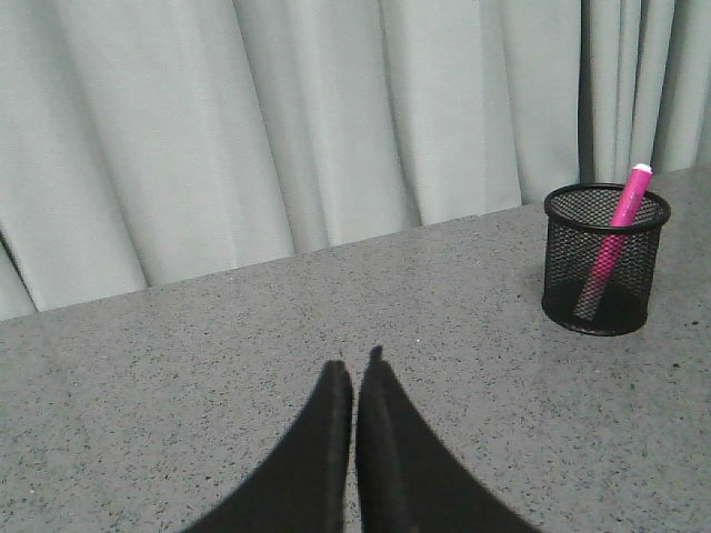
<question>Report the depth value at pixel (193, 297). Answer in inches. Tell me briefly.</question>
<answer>In camera coordinates, pixel (193, 297) has a depth of 21.6 in.</answer>
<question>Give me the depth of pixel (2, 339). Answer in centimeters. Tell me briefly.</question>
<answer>Pixel (2, 339) lies at roughly 51.4 cm from the camera.</answer>
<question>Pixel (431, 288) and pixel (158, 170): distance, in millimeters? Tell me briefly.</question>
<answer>A string stretched from pixel (431, 288) to pixel (158, 170) would measure 296 mm.</answer>
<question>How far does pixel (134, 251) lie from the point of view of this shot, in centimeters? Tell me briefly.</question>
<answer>Pixel (134, 251) lies at roughly 57.5 cm from the camera.</answer>
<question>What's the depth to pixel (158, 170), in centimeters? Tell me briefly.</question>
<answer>From the lens, pixel (158, 170) is about 55.2 cm away.</answer>
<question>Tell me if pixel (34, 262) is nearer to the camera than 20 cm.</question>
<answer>no</answer>
